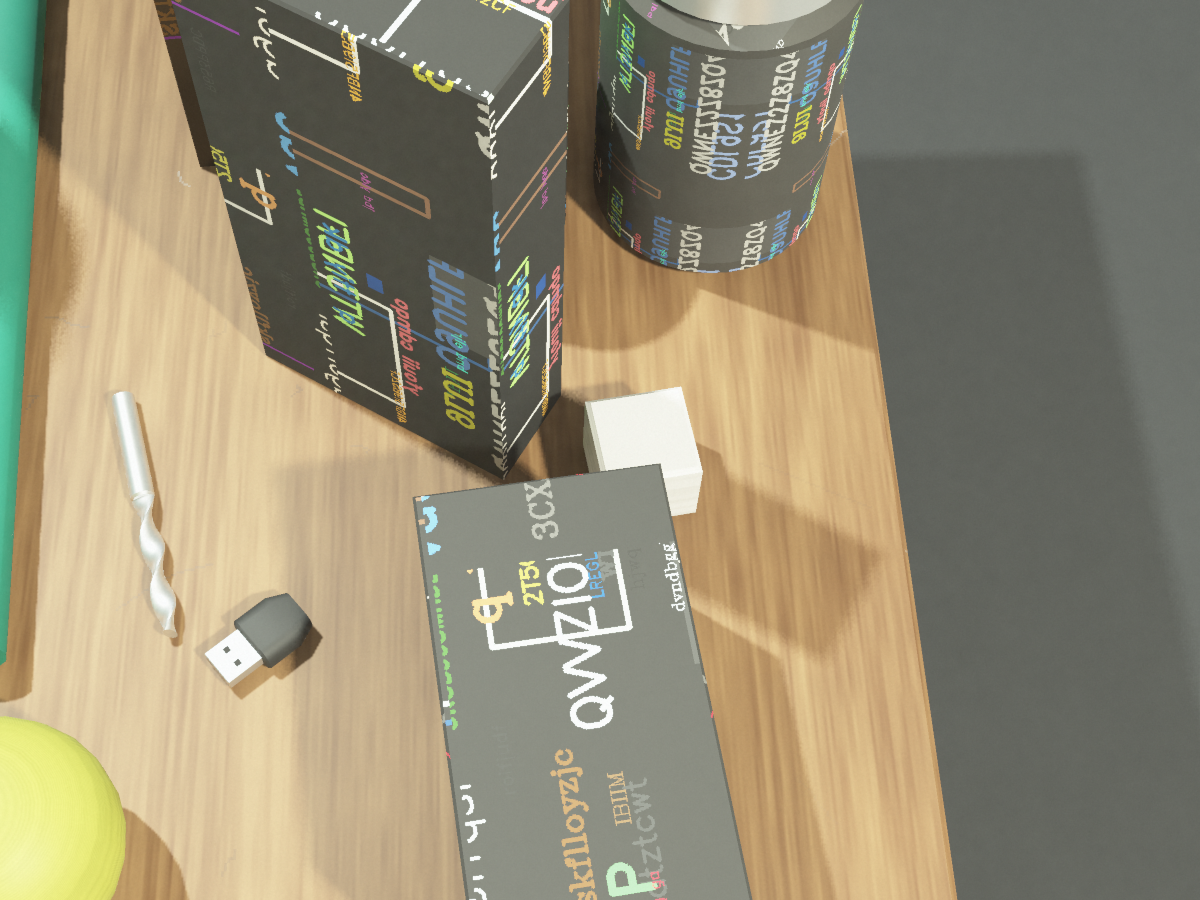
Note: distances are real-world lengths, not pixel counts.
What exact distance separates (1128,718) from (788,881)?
0.770m

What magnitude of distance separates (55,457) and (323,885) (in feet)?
0.531

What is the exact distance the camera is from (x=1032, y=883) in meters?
1.128

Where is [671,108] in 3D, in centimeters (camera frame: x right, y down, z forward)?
(2.1, -10.0, 50.4)

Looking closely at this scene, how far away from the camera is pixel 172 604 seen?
1.671 feet

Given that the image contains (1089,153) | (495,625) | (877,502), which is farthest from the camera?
(1089,153)

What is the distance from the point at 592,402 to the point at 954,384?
32.85 inches

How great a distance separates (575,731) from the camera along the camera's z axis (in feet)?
1.379

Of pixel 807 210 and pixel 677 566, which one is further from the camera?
pixel 807 210

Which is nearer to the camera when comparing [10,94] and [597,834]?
[597,834]

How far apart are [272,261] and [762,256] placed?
6.47 inches

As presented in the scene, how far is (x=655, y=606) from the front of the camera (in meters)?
0.437

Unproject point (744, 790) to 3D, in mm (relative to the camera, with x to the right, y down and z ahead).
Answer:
(41, 97, 494)

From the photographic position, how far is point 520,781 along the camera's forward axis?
41.4 cm

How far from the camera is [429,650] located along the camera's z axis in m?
0.511

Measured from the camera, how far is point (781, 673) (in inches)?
20.11

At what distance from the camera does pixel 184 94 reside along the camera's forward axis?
21.98 inches
